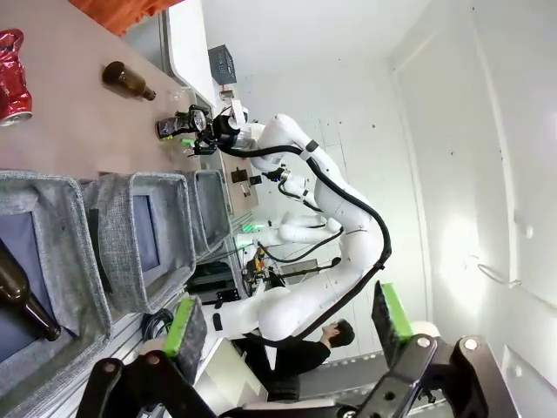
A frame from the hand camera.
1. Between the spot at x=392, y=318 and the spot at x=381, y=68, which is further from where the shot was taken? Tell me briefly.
The more distant is the spot at x=381, y=68.
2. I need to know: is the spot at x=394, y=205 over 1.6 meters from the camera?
yep
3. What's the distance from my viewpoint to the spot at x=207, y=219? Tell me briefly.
It's roughly 1.05 meters from the lens.
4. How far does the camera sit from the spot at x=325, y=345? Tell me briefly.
Somewhere near 2.34 meters.
